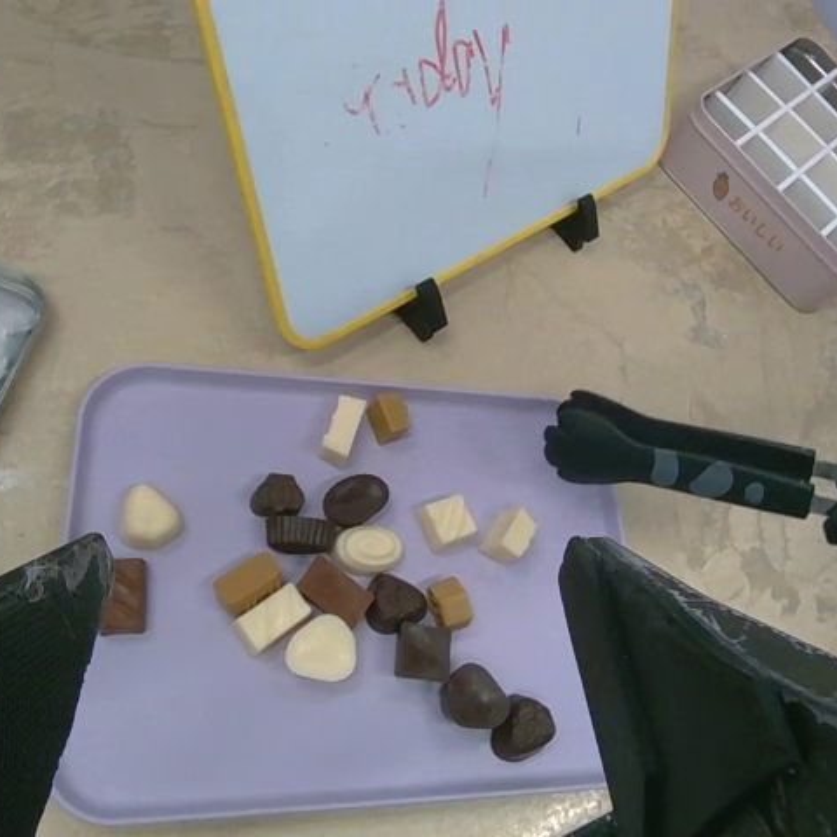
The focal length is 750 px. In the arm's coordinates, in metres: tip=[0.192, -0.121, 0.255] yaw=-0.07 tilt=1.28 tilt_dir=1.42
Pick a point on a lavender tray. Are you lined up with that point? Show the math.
Lavender tray: pixel (213, 740)
Where the gripper would land if lowered straight down: (242, 682)
Offset right in the picture ≈ -0.010 m
Offset up in the picture ≈ -0.026 m
Picture right, in the arm's axes = (cos(yaw), sin(yaw)) = (cos(-0.07), sin(-0.07)) = (0.998, -0.070)
Picture up, in the arm's axes = (-sin(yaw), cos(yaw)) = (0.070, 0.998)
Move = offset right × picture right + offset up × picture up = -0.010 × (0.998, -0.070) + (-0.026) × (0.070, 0.998) = (-0.012, -0.025) m
New position = tip + move = (0.192, -0.121) + (-0.012, -0.025) = (0.180, -0.146) m
Length of the move = √((-0.012)² + (-0.025)²) = 0.028 m
Lined up (within 0.02 m)? 0.028 ≥ 0.02, so no
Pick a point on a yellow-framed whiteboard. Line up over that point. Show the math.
Yellow-framed whiteboard: pixel (433, 117)
Where the gripper would land if lowered straight down: (242, 682)
Offset right in the picture ≈ 0.068 m
Offset up in the picture ≈ 0.283 m
Picture right, in the arm's axes = (cos(yaw), sin(yaw)) = (cos(-0.07), sin(-0.07)) = (0.998, -0.070)
Picture up, in the arm's axes = (-sin(yaw), cos(yaw)) = (0.070, 0.998)
Move = offset right × picture right + offset up × picture up = 0.068 × (0.998, -0.070) + 0.283 × (0.070, 0.998) = (0.088, 0.278) m
New position = tip + move = (0.192, -0.121) + (0.088, 0.278) = (0.280, 0.157) m
Length of the move = √(0.088² + 0.278²) = 0.292 m
Lined up to begin with (within 0.02 m)? 0.292 ≥ 0.02, so no
